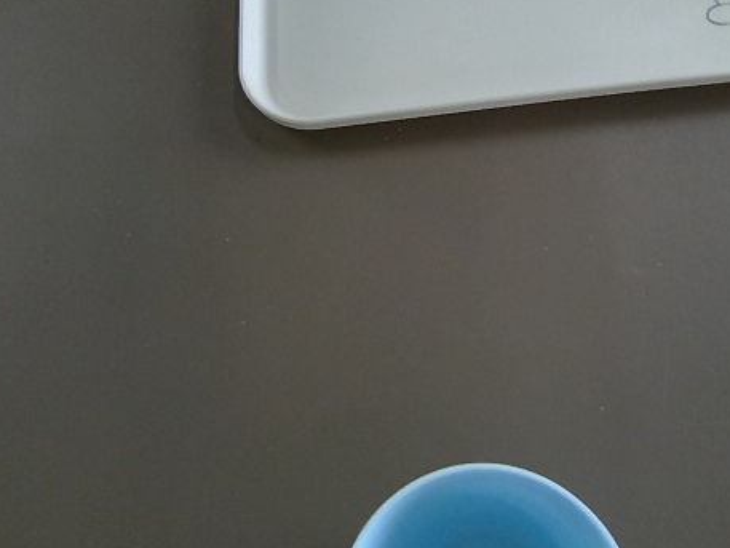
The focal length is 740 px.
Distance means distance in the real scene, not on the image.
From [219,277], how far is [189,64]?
4.46 inches

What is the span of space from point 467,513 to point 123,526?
15.1cm

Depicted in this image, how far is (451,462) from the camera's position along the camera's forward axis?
0.921ft

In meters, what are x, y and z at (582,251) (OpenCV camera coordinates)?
(0.090, -0.009, 0.302)

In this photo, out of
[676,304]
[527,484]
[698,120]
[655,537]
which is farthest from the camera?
[698,120]

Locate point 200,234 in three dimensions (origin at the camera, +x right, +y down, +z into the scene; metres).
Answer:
(-0.072, -0.018, 0.331)

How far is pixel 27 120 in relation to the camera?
1.203ft

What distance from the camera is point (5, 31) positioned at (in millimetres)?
389

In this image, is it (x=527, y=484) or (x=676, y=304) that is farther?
(x=676, y=304)

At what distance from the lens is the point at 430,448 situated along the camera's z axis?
0.28 metres

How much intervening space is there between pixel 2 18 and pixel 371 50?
7.66 inches

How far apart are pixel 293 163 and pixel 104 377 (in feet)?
0.40

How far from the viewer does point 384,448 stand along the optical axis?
28.6 cm

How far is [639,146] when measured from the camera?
0.32 metres

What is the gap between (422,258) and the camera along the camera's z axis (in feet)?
1.02

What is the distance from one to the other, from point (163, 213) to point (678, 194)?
22.5 cm

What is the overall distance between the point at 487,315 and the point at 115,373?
15.5 centimetres

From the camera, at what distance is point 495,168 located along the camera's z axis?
32.1 cm

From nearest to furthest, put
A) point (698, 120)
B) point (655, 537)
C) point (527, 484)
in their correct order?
point (527, 484) < point (655, 537) < point (698, 120)

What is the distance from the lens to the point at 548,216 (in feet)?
1.02

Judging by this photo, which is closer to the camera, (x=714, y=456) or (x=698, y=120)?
(x=714, y=456)

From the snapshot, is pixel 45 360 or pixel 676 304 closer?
pixel 676 304

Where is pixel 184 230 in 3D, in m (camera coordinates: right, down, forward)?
(-0.079, -0.019, 0.333)
